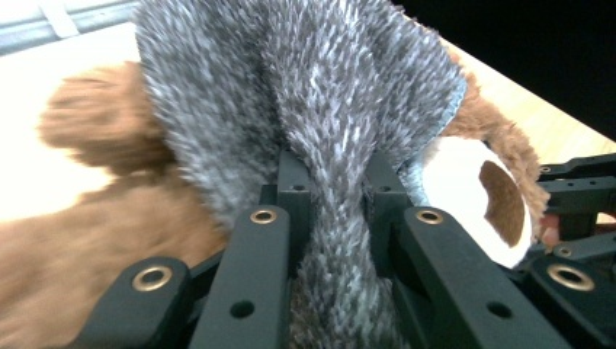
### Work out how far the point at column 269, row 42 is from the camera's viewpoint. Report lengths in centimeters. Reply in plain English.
Looks like 9.8 cm.

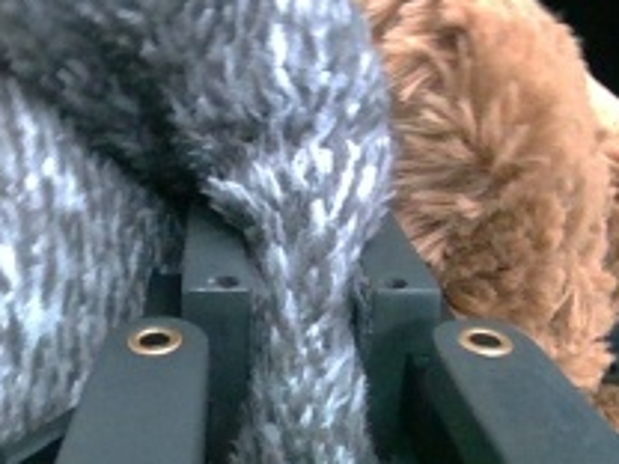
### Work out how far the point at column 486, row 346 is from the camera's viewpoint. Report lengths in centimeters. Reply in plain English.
Looks like 8.0 cm.

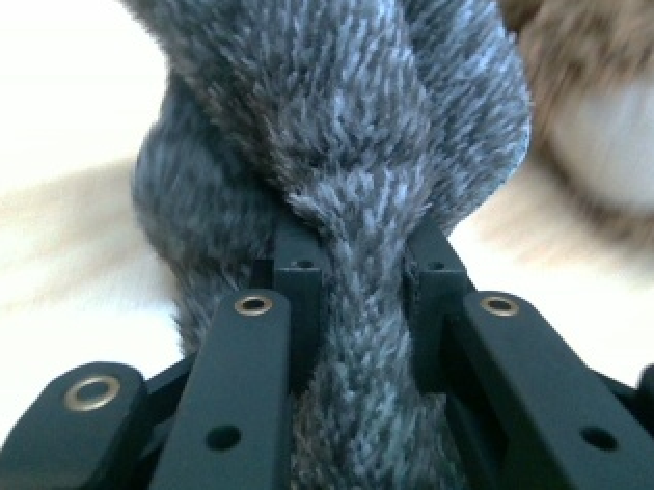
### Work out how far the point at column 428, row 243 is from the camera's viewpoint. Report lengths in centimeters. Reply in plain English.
Looks like 9.1 cm.

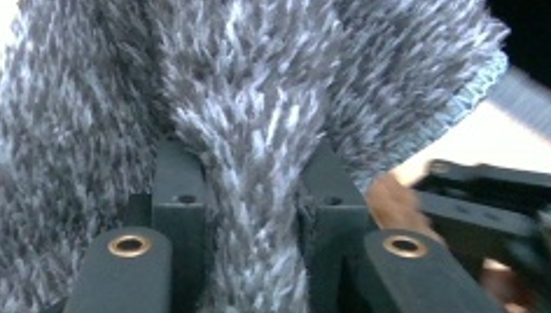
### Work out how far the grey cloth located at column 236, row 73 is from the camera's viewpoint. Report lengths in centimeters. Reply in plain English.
Looks like 9.2 cm.

